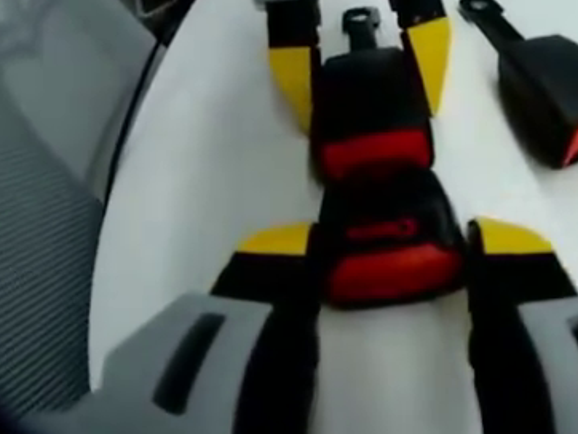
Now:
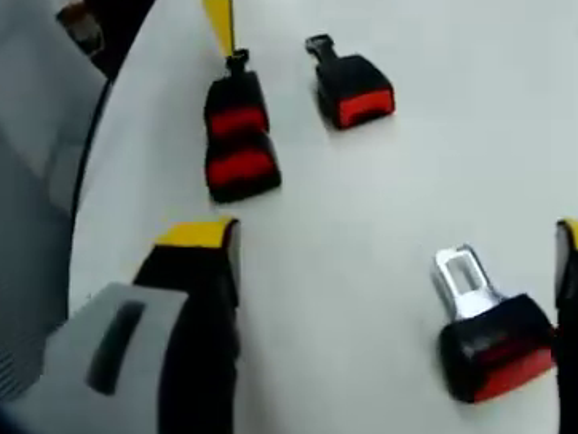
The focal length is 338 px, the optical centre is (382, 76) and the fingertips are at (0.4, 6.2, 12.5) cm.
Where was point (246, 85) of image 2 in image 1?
[393, 84]
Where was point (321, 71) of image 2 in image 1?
[516, 60]
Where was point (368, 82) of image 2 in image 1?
out of view
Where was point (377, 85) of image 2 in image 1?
out of view
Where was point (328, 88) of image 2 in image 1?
[536, 94]
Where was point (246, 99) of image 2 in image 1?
[396, 116]
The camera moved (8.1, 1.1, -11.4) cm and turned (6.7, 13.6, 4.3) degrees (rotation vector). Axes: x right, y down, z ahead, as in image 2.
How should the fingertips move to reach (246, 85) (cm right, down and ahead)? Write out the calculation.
In image 1: (393, 84)
Lens distortion: too large to triangulate
Depth by eye ≈ 26.7 cm
Right of the camera ≈ -11.4 cm
Down from the camera ≈ 0.7 cm
Offset = (right, down, depth) − fingertips = (-11.4, 0.7, 26.7) − (0.4, 6.2, 12.5) = (-11.8, -5.5, 14.2) cm
If I closed now, would that point be between the fingertips? no
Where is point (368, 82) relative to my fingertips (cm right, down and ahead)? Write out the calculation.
In image 1: out of view, so can't triangulate
Depth by eye ≈ 25.9 cm
Right of the camera = (x − centre x) × depth / focal length = (368 − 382) × 25.9 / 338 = -1.1 cm
Down from the camera = (y − centre y) × depth / focal length = (82 − 76) × 25.9 / 338 = 0.5 cm
Offset = (right, down, depth) − fingertips = (-1.1, 0.5, 25.9) − (0.4, 6.2, 12.5) = (-1.5, -5.7, 13.4) cm
If I closed now, would that point be between the fingertips? no
